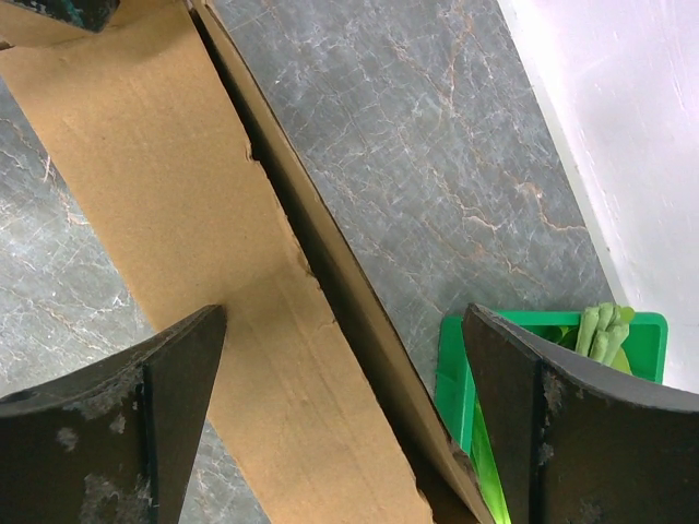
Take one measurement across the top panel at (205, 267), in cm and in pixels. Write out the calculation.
Actual size: about 5.9 cm
Opposite edges: (136, 301), (289, 226)
Size in the image = sqrt((289 - 136)^2 + (301 - 226)^2) = 170 px
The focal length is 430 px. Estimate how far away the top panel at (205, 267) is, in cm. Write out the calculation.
Distance = focal length * actual size / size in the image = 430 * 5.9 / 170 = 14.9 cm
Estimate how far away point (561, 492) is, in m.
0.085
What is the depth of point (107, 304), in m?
0.299
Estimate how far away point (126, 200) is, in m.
0.140
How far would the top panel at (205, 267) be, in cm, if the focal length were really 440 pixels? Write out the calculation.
Distance = focal length * actual size / size in the image = 440 * 5.9 / 170 = 15.3 cm
